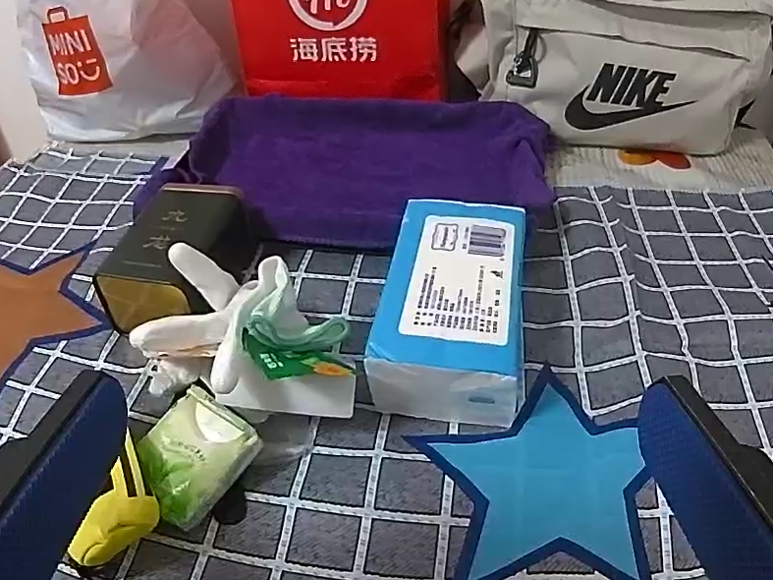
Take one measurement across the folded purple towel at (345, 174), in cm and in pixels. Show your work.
Physical size ≈ 35.6 cm
Edges: (165, 169), (546, 180)
Apparent size = √((546 - 165)² + (180 - 169)²) = 381 px
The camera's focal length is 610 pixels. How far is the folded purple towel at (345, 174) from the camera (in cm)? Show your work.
Depth = focal length · physical size / apparent size = 610 · 35.6 / 381 = 57.0 cm
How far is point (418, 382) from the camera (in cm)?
34.0
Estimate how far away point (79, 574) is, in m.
0.262
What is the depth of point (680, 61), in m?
0.564
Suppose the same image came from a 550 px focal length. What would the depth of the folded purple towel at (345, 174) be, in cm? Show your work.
Depth = focal length · physical size / apparent size = 550 · 35.6 / 381 = 51.4 cm
